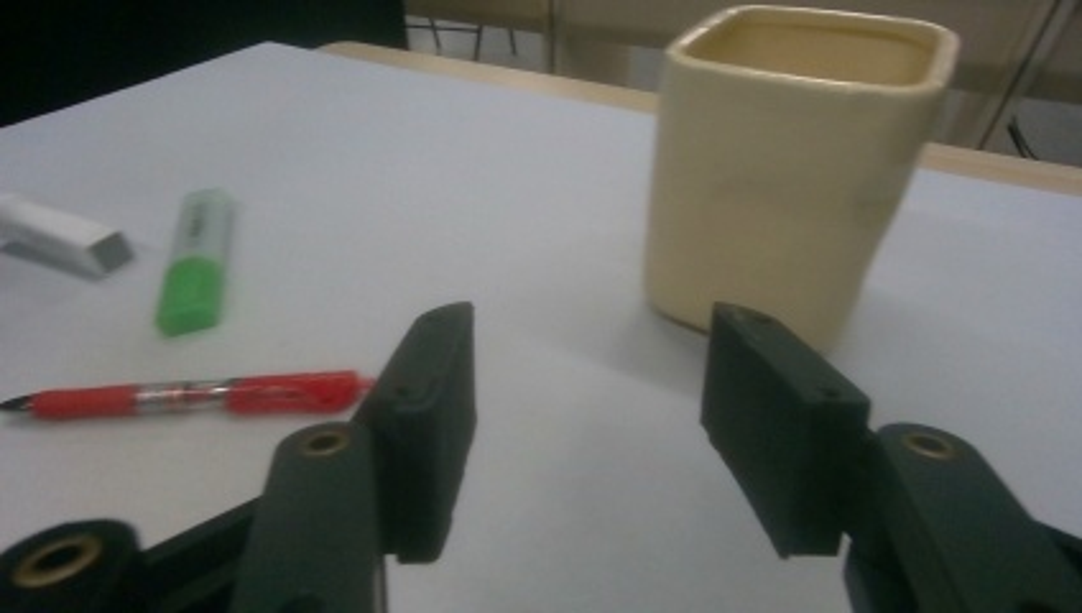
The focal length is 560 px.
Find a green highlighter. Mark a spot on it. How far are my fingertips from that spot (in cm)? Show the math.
Where the fingertips would meet: at (583, 339), depth ≈ 11.2 cm
Green highlighter: at (192, 287), depth ≈ 25.5 cm
Ahead = object depth − fingertip depth = 25.5 − 11.2 = 14.3 cm
Right of the fingertips ≈ -16.9 cm
Down from the fingertips ≈ -1.5 cm
Total distance = √(ahead² + right² + down²) = √(14.3² + (-16.9)² + (-1.5)²) = 22.2 cm
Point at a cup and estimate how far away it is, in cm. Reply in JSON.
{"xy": [805, 88], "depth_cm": 15.7}
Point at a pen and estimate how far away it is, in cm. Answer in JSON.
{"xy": [310, 392], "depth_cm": 21.1}
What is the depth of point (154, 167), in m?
0.38
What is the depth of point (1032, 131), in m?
1.58
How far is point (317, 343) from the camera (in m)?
0.24
